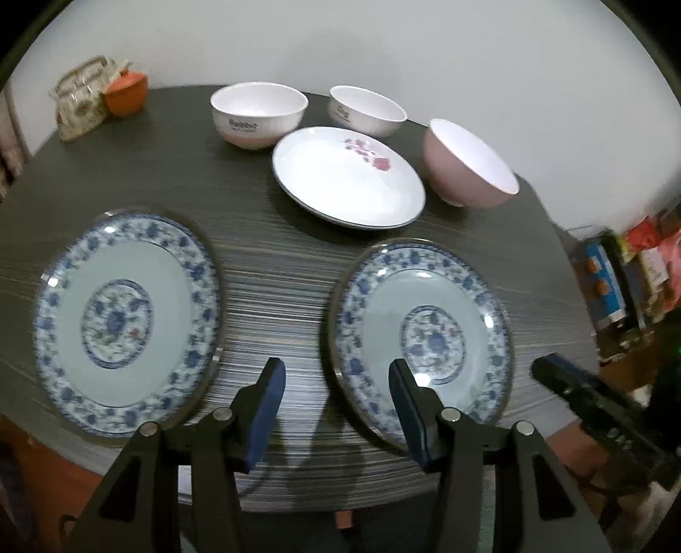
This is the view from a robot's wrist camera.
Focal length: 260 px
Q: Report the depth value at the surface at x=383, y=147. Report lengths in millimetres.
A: 299 mm
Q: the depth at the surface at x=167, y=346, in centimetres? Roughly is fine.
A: 16 cm
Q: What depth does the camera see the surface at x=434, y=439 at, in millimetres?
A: 66 mm
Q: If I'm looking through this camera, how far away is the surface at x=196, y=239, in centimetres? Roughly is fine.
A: 19 cm
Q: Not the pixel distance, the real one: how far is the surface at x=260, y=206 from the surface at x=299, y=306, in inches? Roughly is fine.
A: 4 in
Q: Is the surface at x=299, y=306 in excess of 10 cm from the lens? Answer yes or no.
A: yes
